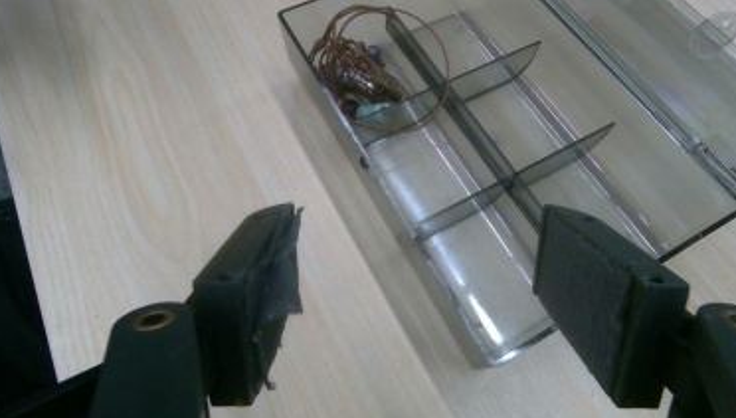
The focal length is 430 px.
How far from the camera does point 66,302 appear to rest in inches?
7.71

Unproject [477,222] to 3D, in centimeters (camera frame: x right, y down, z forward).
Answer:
(5.4, 0.7, 20.9)

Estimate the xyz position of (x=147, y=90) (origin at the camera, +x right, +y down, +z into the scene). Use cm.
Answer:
(-12.4, -6.7, 24.3)

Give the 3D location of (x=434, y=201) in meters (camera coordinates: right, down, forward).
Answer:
(0.033, -0.004, 0.214)

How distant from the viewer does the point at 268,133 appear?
231mm

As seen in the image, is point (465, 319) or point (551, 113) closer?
point (465, 319)

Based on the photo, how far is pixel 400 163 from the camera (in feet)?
0.729

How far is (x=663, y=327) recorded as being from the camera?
68 mm

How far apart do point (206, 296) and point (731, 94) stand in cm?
30.4

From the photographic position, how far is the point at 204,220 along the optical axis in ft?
0.694

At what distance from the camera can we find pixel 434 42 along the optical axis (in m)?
0.256

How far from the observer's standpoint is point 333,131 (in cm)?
21.9

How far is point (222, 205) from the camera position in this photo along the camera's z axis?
21.5 centimetres

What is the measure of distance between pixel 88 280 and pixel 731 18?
38.4 centimetres

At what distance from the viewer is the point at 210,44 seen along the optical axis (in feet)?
0.841

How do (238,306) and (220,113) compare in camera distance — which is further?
(220,113)

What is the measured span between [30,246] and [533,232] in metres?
0.240

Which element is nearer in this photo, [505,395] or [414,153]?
[505,395]

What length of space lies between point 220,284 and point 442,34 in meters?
0.234

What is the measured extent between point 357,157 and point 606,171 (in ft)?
0.435

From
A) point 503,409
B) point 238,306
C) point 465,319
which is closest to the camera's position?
point 238,306

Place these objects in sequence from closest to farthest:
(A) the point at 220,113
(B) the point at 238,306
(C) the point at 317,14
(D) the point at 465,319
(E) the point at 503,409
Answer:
(B) the point at 238,306 < (D) the point at 465,319 < (E) the point at 503,409 < (C) the point at 317,14 < (A) the point at 220,113

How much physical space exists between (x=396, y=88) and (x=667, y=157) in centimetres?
15.0
